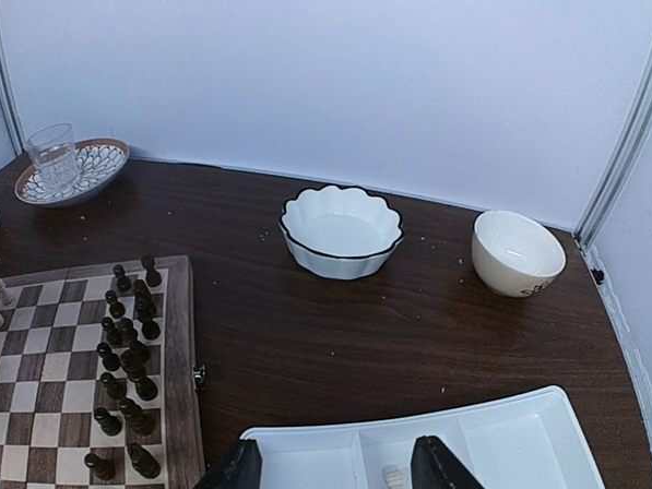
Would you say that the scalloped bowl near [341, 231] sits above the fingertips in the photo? yep
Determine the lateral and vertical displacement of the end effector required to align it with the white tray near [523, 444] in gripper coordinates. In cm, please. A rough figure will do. right 17 cm; down 17 cm
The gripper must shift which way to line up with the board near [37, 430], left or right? left
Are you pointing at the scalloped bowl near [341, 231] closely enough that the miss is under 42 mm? nope
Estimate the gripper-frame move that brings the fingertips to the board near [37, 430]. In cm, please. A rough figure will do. left 24 cm; down 12 cm; forward 7 cm
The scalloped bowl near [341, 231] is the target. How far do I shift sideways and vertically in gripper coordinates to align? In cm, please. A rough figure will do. right 1 cm; down 6 cm
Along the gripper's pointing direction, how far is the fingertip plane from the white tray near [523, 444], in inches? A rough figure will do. approximately 5 in
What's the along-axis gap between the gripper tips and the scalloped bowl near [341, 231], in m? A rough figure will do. approximately 0.37 m
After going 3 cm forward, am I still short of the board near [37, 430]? yep
